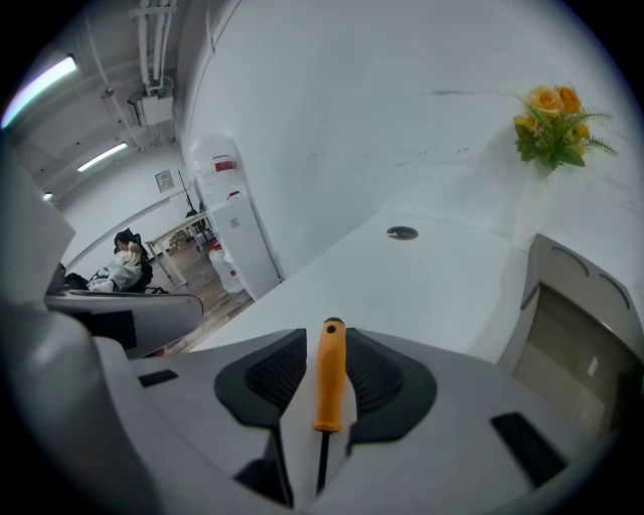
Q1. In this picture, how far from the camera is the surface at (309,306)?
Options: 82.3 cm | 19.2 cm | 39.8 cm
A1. 19.2 cm

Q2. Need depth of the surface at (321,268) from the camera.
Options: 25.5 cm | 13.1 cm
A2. 25.5 cm

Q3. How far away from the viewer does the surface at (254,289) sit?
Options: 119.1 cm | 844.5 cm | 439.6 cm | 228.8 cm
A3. 119.1 cm

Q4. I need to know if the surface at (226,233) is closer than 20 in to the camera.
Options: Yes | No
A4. No

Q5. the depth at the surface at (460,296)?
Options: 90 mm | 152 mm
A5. 152 mm

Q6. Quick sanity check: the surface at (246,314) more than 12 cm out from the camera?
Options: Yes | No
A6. Yes

